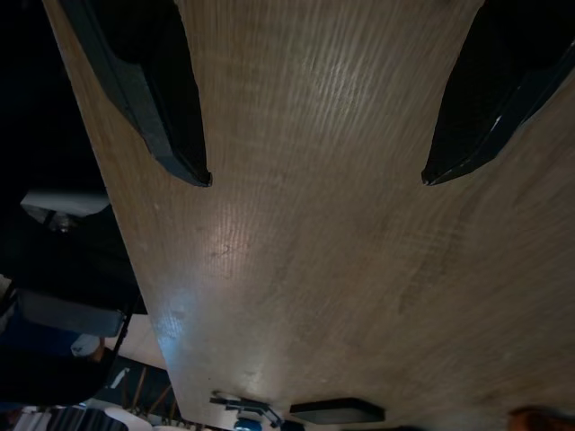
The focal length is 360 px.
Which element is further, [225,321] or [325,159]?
[225,321]

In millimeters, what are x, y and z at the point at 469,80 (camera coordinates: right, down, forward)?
(41, -33, 82)

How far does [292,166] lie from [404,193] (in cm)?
6.3

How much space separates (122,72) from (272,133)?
0.373 ft

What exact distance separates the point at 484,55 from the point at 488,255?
0.591 ft

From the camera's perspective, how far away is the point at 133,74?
0.215 ft

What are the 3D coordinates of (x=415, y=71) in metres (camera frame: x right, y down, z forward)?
(0.049, -0.059, 0.138)

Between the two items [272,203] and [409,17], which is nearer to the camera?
[409,17]

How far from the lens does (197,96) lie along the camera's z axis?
92mm

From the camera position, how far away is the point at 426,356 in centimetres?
38.3

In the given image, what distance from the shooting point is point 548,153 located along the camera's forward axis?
157 millimetres

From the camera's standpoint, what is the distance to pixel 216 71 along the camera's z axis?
0.504 ft

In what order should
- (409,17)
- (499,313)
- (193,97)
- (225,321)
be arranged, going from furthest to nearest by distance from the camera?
(225,321)
(499,313)
(409,17)
(193,97)

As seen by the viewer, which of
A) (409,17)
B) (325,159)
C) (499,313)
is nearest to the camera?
(409,17)

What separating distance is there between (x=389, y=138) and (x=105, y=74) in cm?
12.9

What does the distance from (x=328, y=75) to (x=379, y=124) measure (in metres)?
0.033

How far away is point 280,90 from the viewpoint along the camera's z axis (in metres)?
0.155

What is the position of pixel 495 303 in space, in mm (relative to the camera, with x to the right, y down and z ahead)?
(157, 62, 270)

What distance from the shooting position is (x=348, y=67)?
0.464 ft

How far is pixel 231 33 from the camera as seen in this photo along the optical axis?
13.9 centimetres

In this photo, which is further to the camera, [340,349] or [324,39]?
[340,349]

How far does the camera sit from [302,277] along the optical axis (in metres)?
0.291

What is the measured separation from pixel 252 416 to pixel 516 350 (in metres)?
0.652
